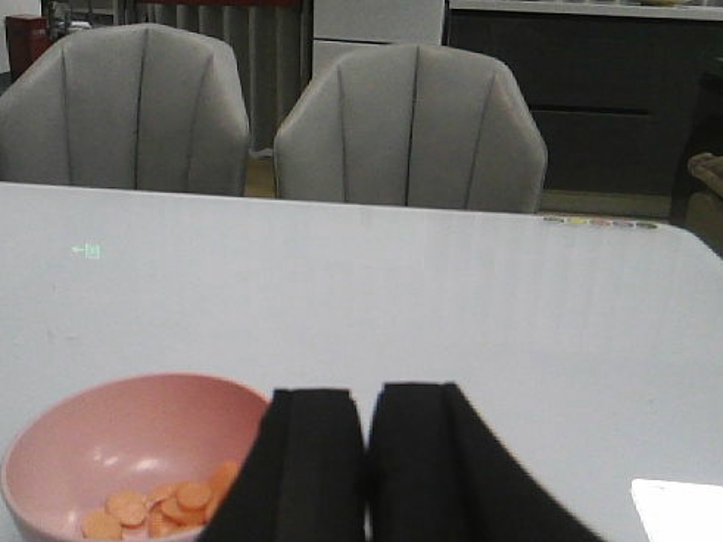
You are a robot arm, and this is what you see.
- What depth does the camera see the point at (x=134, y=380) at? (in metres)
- 0.420 m, roughly.
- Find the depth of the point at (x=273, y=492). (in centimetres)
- I'd estimate 9.0 cm.
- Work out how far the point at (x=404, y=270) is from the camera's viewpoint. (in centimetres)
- Somewhere near 73.8 cm.
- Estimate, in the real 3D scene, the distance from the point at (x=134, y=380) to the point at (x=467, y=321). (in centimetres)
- About 31.1 cm.
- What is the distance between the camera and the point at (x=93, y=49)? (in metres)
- It's about 1.384 m away.
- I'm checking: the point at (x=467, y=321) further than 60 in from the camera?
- no
